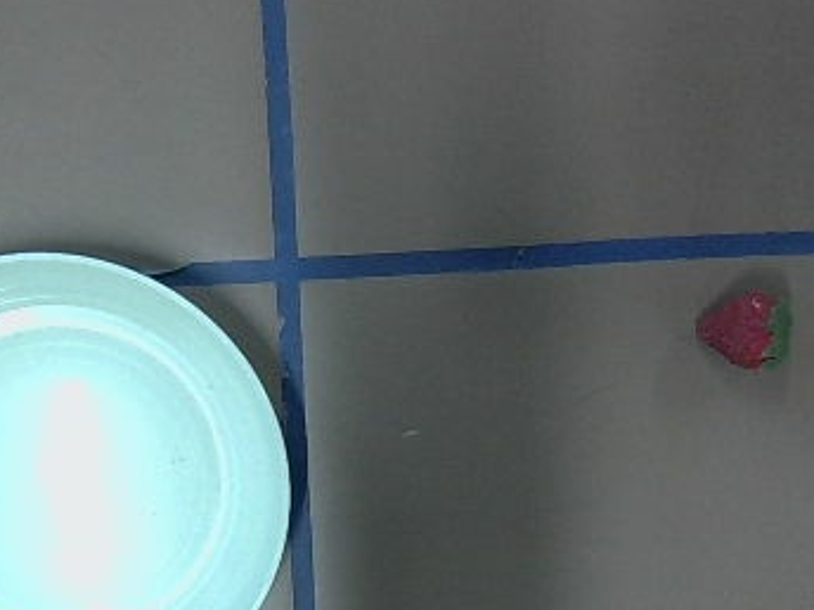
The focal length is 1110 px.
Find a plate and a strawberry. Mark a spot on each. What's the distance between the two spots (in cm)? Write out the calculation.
Plate: pixel (50, 474), depth ~ 47.7 cm
Strawberry: pixel (744, 327), depth ~ 45.2 cm
Difference across the image ~ 29.6 cm
Depth difference = 47.7 - 45.2 = 2.5 cm
Distance = sqrt(difference across the image**2 + depth difference**2) = sqrt(29.6**2 + 2.5**2) = 29.7 cm
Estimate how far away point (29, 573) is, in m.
0.48
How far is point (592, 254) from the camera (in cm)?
47.1
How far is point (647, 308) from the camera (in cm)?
47.6
